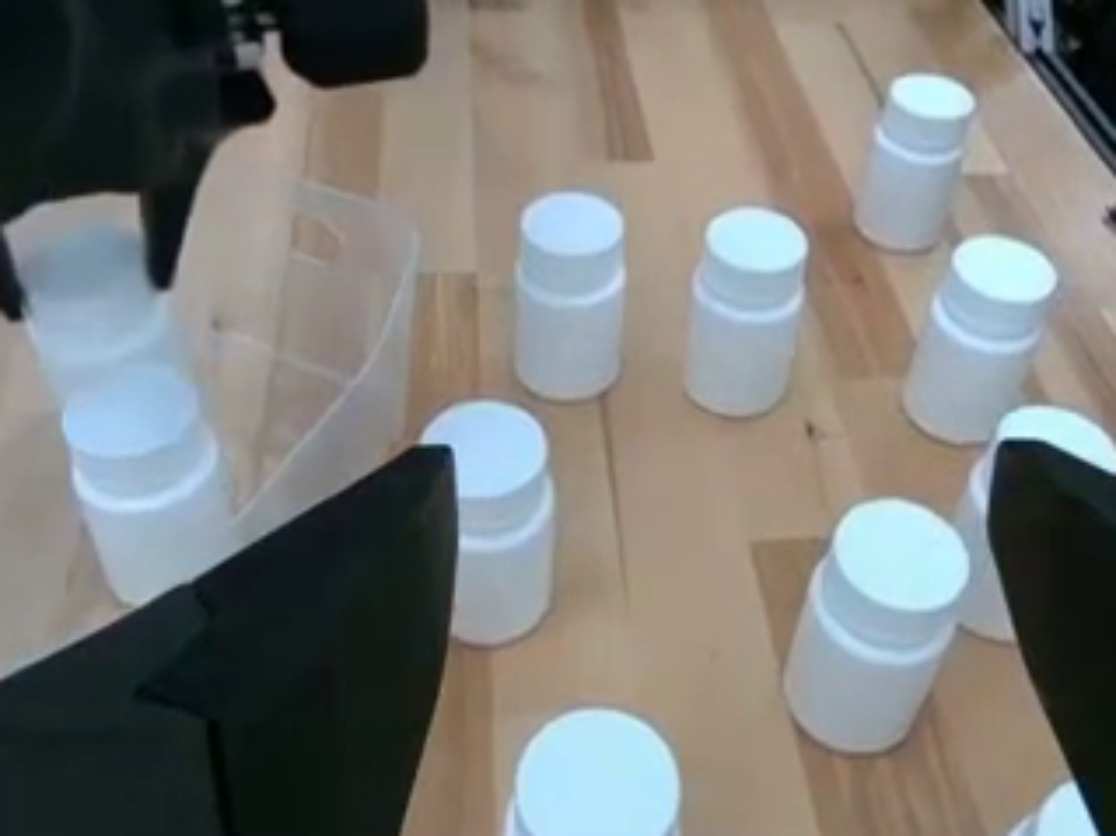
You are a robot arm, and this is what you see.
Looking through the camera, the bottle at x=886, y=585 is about 28.8 centimeters away.
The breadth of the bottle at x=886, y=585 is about 3.7 centimeters.
